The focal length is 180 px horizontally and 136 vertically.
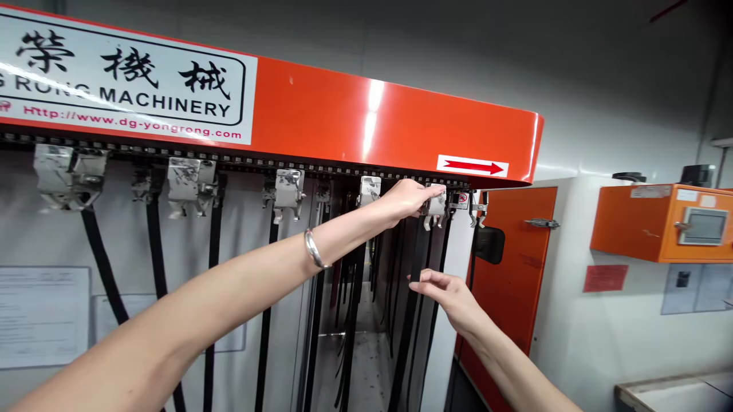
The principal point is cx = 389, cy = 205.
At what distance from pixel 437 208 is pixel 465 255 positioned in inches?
17.74

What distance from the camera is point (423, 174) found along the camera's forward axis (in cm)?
30.4

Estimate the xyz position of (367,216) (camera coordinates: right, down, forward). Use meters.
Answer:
(-0.023, 0.015, 0.193)

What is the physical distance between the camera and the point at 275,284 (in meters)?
0.165

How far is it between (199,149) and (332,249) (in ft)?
0.783

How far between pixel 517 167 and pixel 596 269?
34.06 inches

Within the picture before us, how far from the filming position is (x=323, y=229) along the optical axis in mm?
182

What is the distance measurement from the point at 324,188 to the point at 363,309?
6.510ft

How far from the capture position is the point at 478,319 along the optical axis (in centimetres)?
23.8

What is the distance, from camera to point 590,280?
2.439ft

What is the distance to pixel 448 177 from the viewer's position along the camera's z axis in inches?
12.28

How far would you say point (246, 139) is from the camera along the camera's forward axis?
22.3 centimetres

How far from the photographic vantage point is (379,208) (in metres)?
0.201

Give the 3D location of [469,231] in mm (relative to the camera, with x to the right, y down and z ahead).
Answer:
(257, 112, 599)

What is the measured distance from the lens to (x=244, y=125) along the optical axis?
221 millimetres

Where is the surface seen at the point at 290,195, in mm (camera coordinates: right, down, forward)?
(-124, -16, 228)
